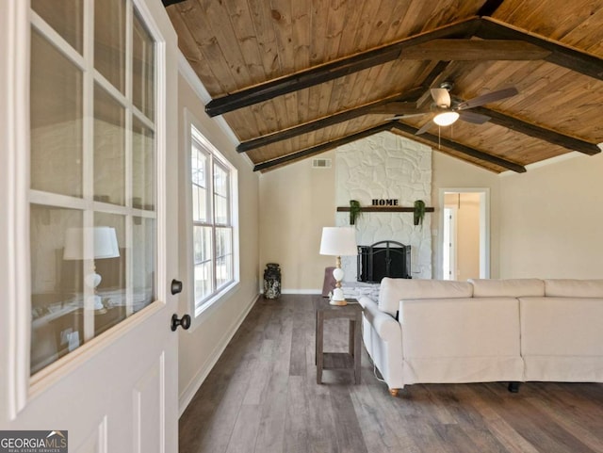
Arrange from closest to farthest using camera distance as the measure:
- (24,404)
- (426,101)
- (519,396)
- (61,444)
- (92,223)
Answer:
(24,404), (61,444), (92,223), (519,396), (426,101)

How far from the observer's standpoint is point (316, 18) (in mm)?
2221

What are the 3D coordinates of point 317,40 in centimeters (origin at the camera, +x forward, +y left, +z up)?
(251, -12, 149)

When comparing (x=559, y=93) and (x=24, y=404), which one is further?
(x=559, y=93)

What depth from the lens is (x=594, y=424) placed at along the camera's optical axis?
2062mm

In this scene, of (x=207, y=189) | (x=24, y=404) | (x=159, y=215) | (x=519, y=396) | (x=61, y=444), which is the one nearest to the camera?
(x=24, y=404)

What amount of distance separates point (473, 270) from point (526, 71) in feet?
17.9

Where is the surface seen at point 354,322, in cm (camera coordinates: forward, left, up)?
(266, -45, -81)

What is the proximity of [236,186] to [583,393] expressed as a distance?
4.12 meters

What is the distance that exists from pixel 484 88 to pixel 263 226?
4.31 meters

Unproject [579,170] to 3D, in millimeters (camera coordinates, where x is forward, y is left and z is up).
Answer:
(4641, -4105, 820)

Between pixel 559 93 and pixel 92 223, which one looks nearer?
pixel 92 223

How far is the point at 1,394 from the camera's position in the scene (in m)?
0.49

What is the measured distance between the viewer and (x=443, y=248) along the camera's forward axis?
6.40m

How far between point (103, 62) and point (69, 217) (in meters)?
0.45

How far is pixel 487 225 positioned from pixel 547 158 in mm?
1721

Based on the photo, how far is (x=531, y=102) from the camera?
3889 mm

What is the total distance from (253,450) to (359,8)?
117 inches

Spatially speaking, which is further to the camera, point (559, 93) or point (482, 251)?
point (482, 251)

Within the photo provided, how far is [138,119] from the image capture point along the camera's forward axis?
108 cm

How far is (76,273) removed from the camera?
79cm

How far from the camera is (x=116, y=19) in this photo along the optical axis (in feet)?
3.11

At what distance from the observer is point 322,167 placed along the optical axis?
6395 mm
